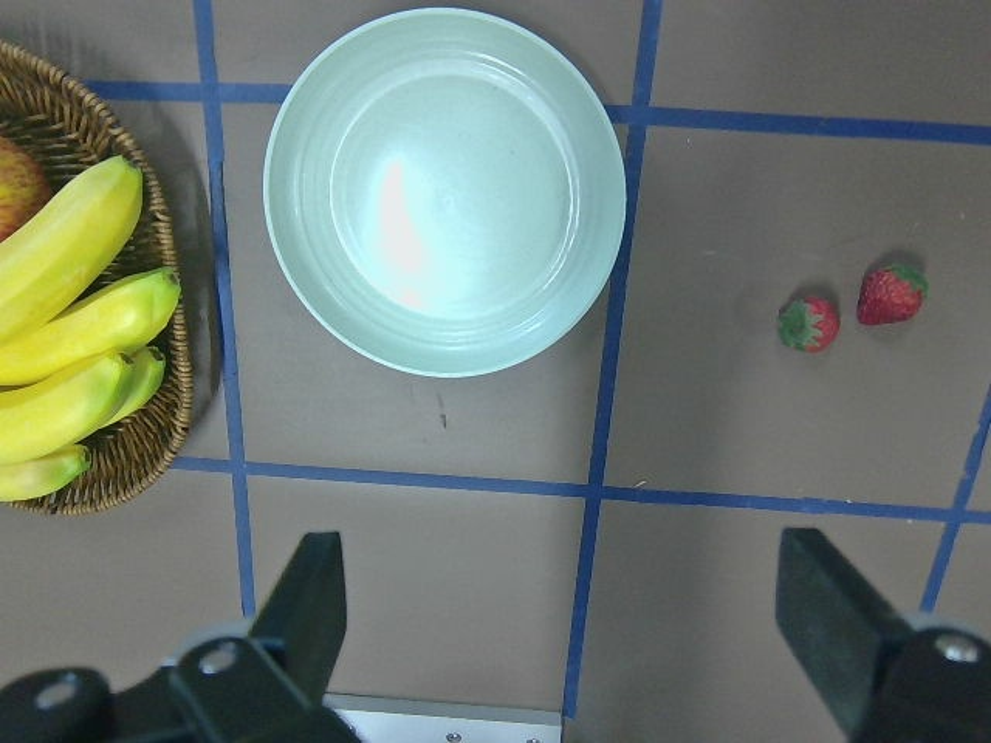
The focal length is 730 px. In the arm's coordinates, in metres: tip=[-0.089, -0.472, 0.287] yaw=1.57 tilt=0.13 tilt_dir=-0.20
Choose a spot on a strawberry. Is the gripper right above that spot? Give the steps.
Strawberry: pixel (892, 290)
Where the gripper would land: (549, 283)
Error right in the image ≈ 0.188 m
Error up in the image ≈ -0.004 m
Image right, in the arm's axes = (cos(yaw), sin(yaw)) = (cos(1.57), sin(1.57)) = (0.001, 1.000)
Image up, in the arm's axes = (-sin(yaw), cos(yaw)) = (-1.000, 0.001)
Move = error right × image right + error up × image up = 0.188 × (0.001, 1.000) + (-0.004) × (-1.000, 0.001) = (0.004, 0.188) m
Target = tip + move = (-0.089, -0.472) + (0.004, 0.188) = (-0.085, -0.284) m
Length of the move = √(0.004² + 0.188²) = 0.188 m
Lined up (within 0.02 m)? 0.188 ≥ 0.02, so no
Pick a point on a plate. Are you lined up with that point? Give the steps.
Plate: pixel (445, 186)
Where the gripper would land: (549, 283)
Error right in the image ≈ -0.058 m
Error up in the image ≈ 0.054 m
Image right, in the arm's axes = (cos(yaw), sin(yaw)) = (cos(1.57), sin(1.57)) = (0.001, 1.000)
Image up, in the arm's axes = (-sin(yaw), cos(yaw)) = (-1.000, 0.001)
Move = error right × image right + error up × image up = -0.058 × (0.001, 1.000) + 0.054 × (-1.000, 0.001) = (-0.054, -0.058) m
Target = tip + move = (-0.089, -0.472) + (-0.054, -0.058) = (-0.143, -0.530) m
Length of the move = √((-0.054)² + (-0.058)²) = 0.079 m
Lined up (within 0.02 m)? 0.079 ≥ 0.02, so no
